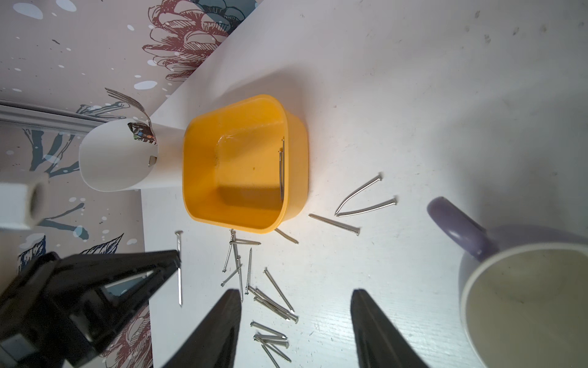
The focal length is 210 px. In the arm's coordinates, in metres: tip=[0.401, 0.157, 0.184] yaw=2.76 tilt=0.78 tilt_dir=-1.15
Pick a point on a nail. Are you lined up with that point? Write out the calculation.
Nail: at (337, 224)
Where the gripper would land, going straight down: (384, 236)
Gap right in the picture ≈ -0.057 m
Gap up in the picture ≈ 0.008 m
Picture right, in the arm's axes = (cos(yaw), sin(yaw)) = (cos(2.76), sin(2.76)) = (-0.928, 0.372)
Picture up, in the arm's axes = (-sin(yaw), cos(yaw)) = (-0.372, -0.928)
Move = gap right × picture right + gap up × picture up = -0.057 × (-0.928, 0.372) + 0.008 × (-0.372, -0.928) = (0.050, -0.029) m
Goal = tip + move = (0.401, 0.157) + (0.050, -0.029) = (0.451, 0.128) m
Length of the move = √(0.050² + (-0.029)²) = 0.058 m
Lined up (within 0.02 m)? 0.058 ≥ 0.02, so no
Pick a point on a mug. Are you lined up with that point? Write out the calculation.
Mug: at (523, 269)
Where the gripper would land, going straight down: (384, 236)
Gap right in the picture ≈ 0.108 m
Gap up in the picture ≈ -0.012 m
Picture right, in the arm's axes = (cos(yaw), sin(yaw)) = (cos(2.76), sin(2.76)) = (-0.928, 0.372)
Picture up, in the arm's axes = (-sin(yaw), cos(yaw)) = (-0.372, -0.928)
Move = gap right × picture right + gap up × picture up = 0.108 × (-0.928, 0.372) + (-0.012) × (-0.372, -0.928) = (-0.096, 0.051) m
Goal = tip + move = (0.401, 0.157) + (-0.096, 0.051) = (0.305, 0.208) m
Length of the move = √((-0.096)² + 0.051²) = 0.109 m
Lined up (within 0.02 m)? 0.109 ≥ 0.02, so no
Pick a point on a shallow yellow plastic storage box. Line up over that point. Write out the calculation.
Shallow yellow plastic storage box: at (233, 138)
Where the gripper would land, going straight down: (384, 236)
Gap right in the picture ≈ -0.260 m
Gap up in the picture ≈ 0.140 m
Picture right, in the arm's axes = (cos(yaw), sin(yaw)) = (cos(2.76), sin(2.76)) = (-0.928, 0.372)
Picture up, in the arm's axes = (-sin(yaw), cos(yaw)) = (-0.372, -0.928)
Move = gap right × picture right + gap up × picture up = -0.260 × (-0.928, 0.372) + 0.140 × (-0.372, -0.928) = (0.189, -0.227) m
Goal = tip + move = (0.401, 0.157) + (0.189, -0.227) = (0.590, -0.070) m
Length of the move = √(0.189² + (-0.227)²) = 0.295 m
Lined up to begin with (within 0.02 m)? 0.295 ≥ 0.02, so no
